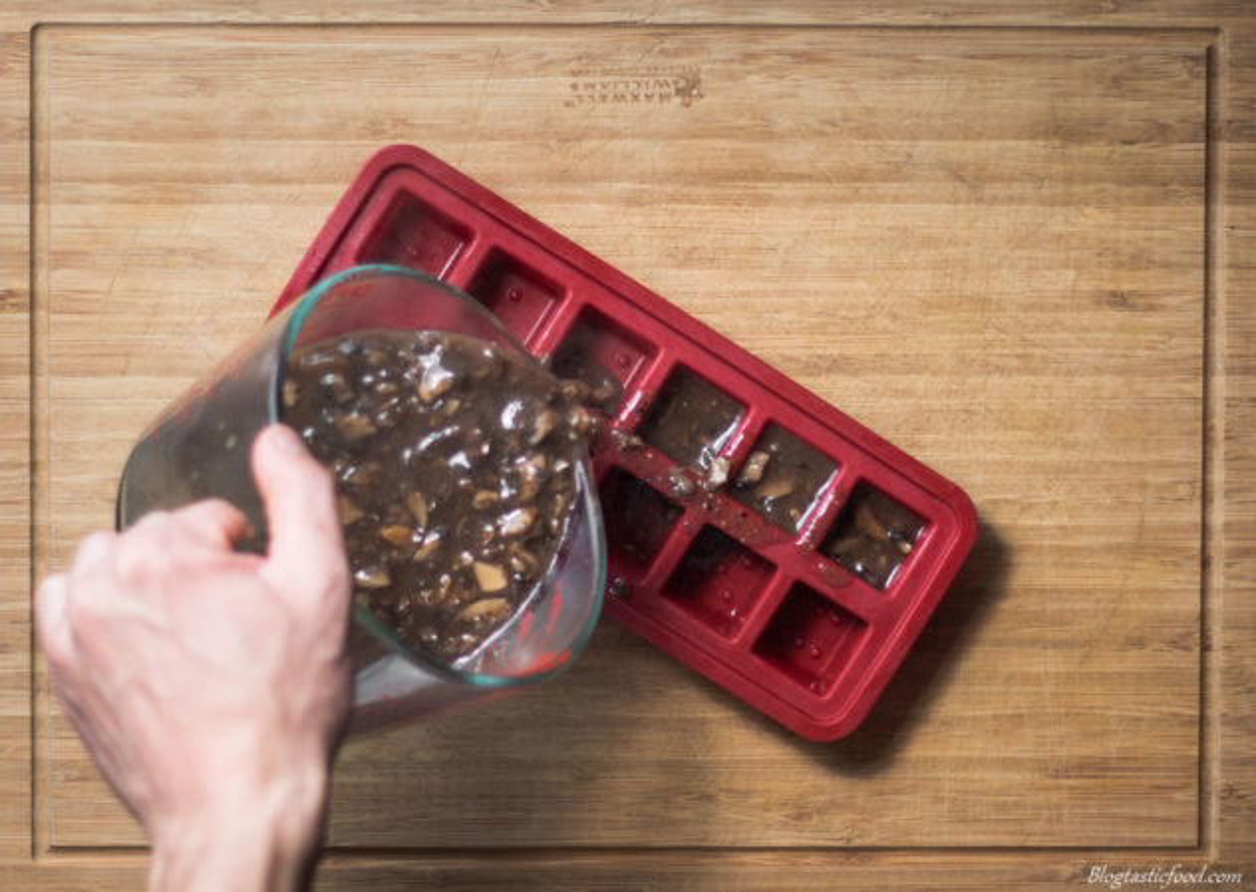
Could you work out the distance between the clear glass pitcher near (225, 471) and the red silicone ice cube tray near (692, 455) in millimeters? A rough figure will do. ~158 millimetres
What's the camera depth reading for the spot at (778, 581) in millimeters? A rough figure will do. ~502 millimetres
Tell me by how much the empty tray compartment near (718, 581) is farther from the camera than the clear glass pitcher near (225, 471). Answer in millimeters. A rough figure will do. ~108 millimetres
